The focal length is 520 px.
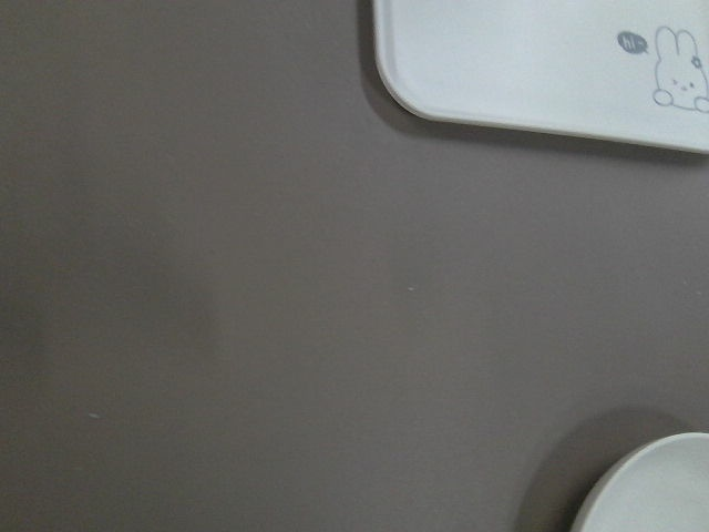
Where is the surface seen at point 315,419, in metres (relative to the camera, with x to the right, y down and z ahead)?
(-0.022, 0.083, 0.285)

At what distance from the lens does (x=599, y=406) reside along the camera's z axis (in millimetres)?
336

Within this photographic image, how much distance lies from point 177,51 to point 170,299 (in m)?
0.138

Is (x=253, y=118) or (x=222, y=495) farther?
(x=253, y=118)

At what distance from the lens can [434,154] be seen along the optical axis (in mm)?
324

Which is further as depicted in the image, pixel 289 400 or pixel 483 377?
pixel 483 377

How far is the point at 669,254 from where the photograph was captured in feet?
1.201

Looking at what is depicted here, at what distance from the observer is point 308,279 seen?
0.294 metres

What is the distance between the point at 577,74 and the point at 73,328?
1.149 feet

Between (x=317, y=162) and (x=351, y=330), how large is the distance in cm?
10.0

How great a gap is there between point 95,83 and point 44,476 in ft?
0.655

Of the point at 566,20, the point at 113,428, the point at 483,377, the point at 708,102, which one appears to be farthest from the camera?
the point at 708,102

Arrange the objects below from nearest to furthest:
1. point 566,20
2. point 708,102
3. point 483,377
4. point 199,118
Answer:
point 199,118 → point 483,377 → point 566,20 → point 708,102

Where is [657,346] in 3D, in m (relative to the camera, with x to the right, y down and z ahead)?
(0.208, 0.053, 0.354)

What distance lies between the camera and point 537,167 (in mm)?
344

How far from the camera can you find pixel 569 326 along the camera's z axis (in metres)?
0.337

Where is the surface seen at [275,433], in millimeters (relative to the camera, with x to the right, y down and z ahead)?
(-43, 89, 279)

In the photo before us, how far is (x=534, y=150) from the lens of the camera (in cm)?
34.5

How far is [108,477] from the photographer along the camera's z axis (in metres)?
0.256

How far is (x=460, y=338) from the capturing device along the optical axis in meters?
0.315

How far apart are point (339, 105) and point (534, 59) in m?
0.142

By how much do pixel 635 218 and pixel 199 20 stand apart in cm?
31.1
